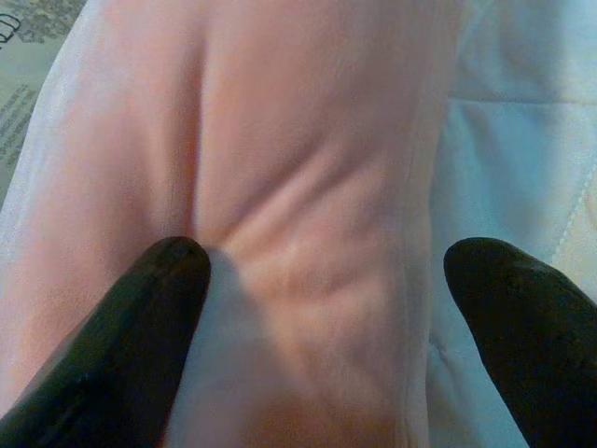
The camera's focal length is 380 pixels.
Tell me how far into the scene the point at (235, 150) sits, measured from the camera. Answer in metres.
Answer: Maybe 0.094 metres.
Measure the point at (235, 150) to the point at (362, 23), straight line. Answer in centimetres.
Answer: approx 4.3 centimetres
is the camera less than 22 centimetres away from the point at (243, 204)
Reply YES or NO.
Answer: YES.
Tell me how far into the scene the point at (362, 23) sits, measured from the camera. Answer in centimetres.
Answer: 8.6 centimetres.
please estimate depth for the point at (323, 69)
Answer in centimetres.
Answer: 8.7 centimetres, roughly.
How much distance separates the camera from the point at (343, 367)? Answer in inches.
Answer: Maybe 3.4 inches.
